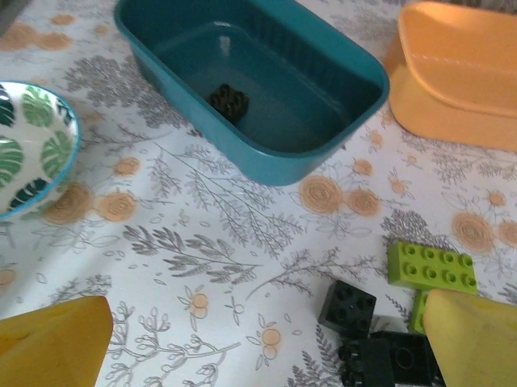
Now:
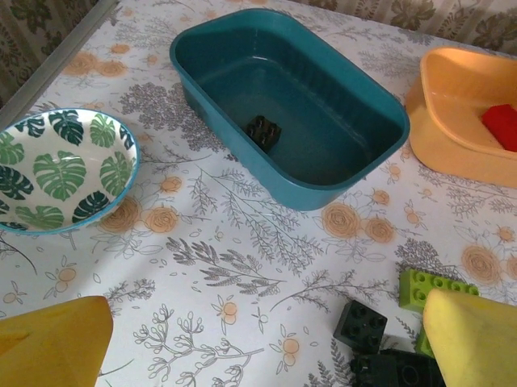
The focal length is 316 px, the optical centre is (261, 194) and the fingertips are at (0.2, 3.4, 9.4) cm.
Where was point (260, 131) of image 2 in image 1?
[225, 101]
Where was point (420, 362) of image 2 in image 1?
[415, 343]
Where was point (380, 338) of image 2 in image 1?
[369, 320]
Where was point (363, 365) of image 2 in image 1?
[353, 352]
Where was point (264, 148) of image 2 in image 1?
[230, 119]
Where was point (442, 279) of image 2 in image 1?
[433, 250]
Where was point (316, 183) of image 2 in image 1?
[289, 151]
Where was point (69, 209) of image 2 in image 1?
[4, 200]
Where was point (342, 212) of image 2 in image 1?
[322, 186]
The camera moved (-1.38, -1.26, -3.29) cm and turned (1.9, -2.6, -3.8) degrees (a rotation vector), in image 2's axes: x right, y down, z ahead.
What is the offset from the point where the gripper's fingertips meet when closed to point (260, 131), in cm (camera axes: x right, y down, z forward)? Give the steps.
Match in image 1: (225, 101)
Lens distortion: small
With the camera's turn undone = (225, 101) rotated by (-1.9, 2.6, 3.8) degrees = (246, 111)
Parallax in y = 111 - 131 = -20 px
Pixels from centre = 111 - 194 = -83 px
Depth = (focal length * move down - pixels from centre * move ahead) / parallax = (316 * (-1.26) - (-83) * (-3.29)) / (-20) = (-398.16 - 273.07) / (-20) = -671.23 / (-20) = 33.6 cm
Right of the camera = (x - centre x) * depth / focal length = (260 - 261) * 33.6 / 316 = -0.1 cm
Down from the camera = (y - centre y) * depth / focal length = (131 - 194) * 33.6 / 316 = -6.7 cm
From the fingertips = (right, down, depth) - fingertips = (-0.1, -6.7, 33.6) - (0.2, 3.4, 9.4) = (-0.3, -10.1, 24.2) cm
Is that point where the fingertips would close? no
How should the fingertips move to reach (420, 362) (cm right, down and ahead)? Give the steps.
Match in image 1: (415, 343)
Lens distortion: small
With the camera's turn undone = (415, 343) rotated by (-1.9, 2.6, 3.8) degrees = (425, 371)
Parallax in y = 371 - 362 = 9 px, too small to triangulate
Depth by eye: about 24.0 cm
Right of the camera: about 12.3 cm
Down from the camera: about 13.0 cm
From the fingertips = (right, down, depth) - fingertips = (12.3, 13.0, 24.0) - (0.2, 3.4, 9.4) = (12.1, 9.6, 14.6) cm
Is that point where the fingertips would close? no
